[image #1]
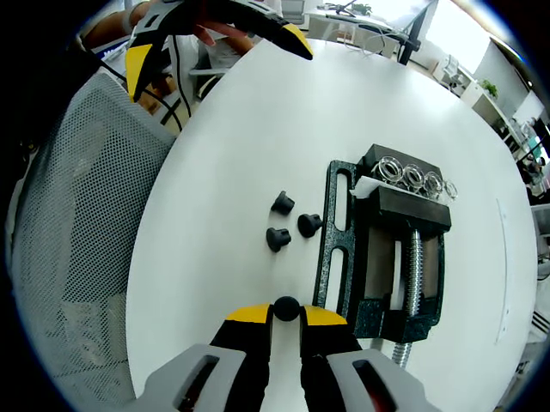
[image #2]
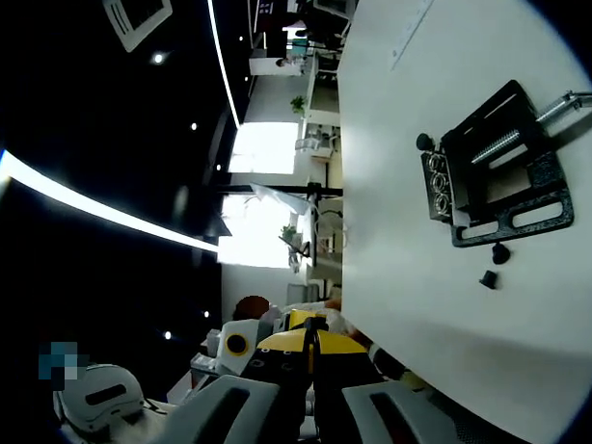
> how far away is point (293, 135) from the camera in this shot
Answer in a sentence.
Relative to the camera, point (293, 135) sits at a depth of 4553 millimeters.
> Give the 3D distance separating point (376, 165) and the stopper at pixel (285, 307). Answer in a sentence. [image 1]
Point (376, 165) and the stopper at pixel (285, 307) are 118 millimeters apart.
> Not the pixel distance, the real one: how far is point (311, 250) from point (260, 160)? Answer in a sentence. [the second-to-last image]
The distance separating point (311, 250) and point (260, 160) is roughly 95 millimeters.
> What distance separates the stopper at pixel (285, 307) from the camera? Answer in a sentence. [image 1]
The camera is separated from the stopper at pixel (285, 307) by 112 millimeters.
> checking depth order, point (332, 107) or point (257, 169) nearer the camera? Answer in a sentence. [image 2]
Between point (332, 107) and point (257, 169), the one more in the foreground is point (332, 107).
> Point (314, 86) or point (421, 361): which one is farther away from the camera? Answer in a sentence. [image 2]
From the camera's viewpoint, the farther of point (314, 86) and point (421, 361) is point (314, 86).
